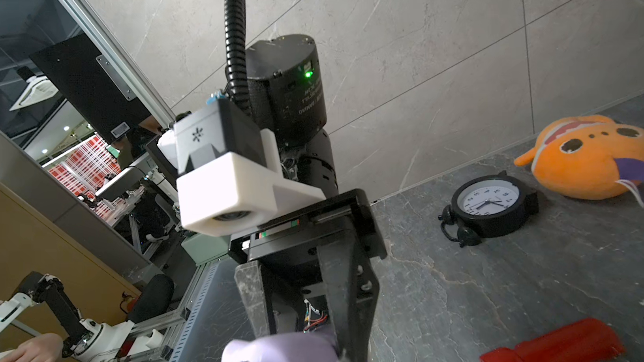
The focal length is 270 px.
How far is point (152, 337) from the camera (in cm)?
75.4
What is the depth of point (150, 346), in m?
0.738
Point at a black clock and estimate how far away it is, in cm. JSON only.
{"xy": [494, 203], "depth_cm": 43.6}
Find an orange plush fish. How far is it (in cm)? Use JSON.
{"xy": [594, 157], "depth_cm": 34.2}
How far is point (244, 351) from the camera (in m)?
0.105
